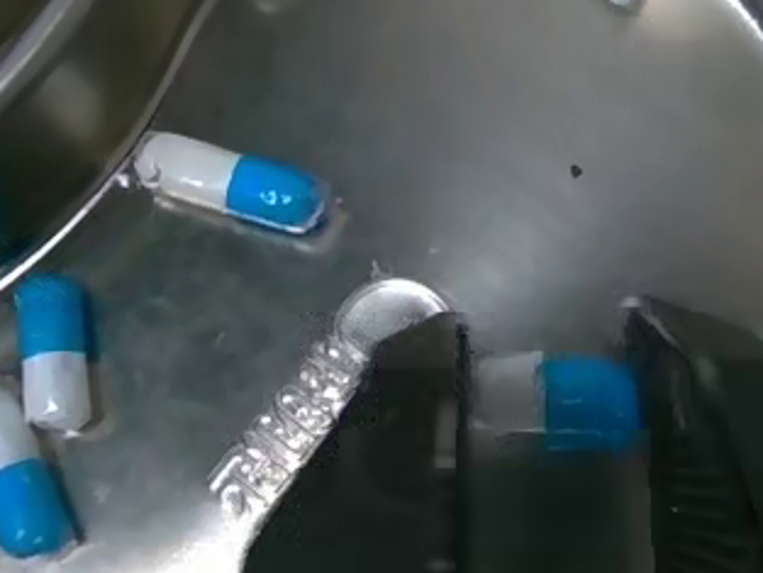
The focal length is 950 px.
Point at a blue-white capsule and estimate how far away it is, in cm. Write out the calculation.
Location: (257, 188)
Endpoints: (135, 153), (324, 210)
Span in pixels = sqrt((324 - 135)^2 + (210 - 153)^2) = 197 px
Physical span: about 2.5 cm
Depth = focal length * physical span / span in pixels = 950 * 2.5 / 197 = 12.1 cm
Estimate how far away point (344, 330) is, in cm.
11.8
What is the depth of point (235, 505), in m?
0.112
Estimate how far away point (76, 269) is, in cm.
11.9
